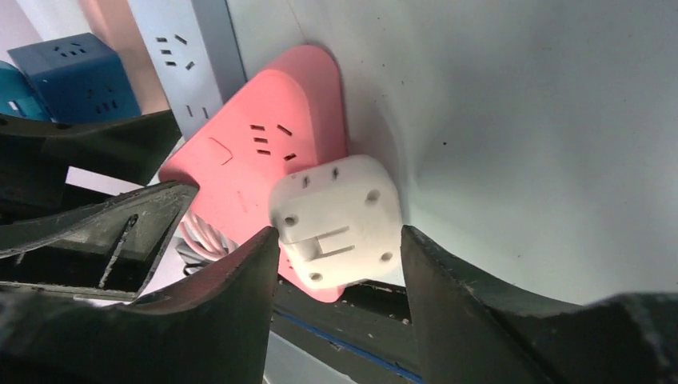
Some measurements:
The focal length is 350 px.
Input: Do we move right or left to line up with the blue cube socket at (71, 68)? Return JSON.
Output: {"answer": "left"}
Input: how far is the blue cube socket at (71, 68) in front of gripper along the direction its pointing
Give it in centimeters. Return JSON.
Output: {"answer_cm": 14.7}
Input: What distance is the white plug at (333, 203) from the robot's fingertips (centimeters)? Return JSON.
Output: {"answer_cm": 1.9}
